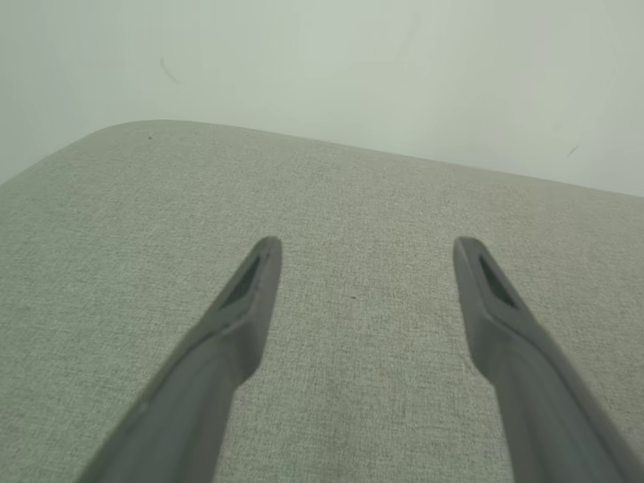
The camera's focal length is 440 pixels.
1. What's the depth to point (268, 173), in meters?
Point (268, 173) sits about 0.376 m away.
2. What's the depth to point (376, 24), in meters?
Point (376, 24) sits about 0.508 m away.
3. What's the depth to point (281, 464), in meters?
Point (281, 464) sits about 0.190 m away.
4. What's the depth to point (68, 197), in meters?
Point (68, 197) sits about 0.335 m away.
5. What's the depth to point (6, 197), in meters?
Point (6, 197) sits about 0.341 m away.
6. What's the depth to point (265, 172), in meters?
Point (265, 172) sits about 0.376 m away.
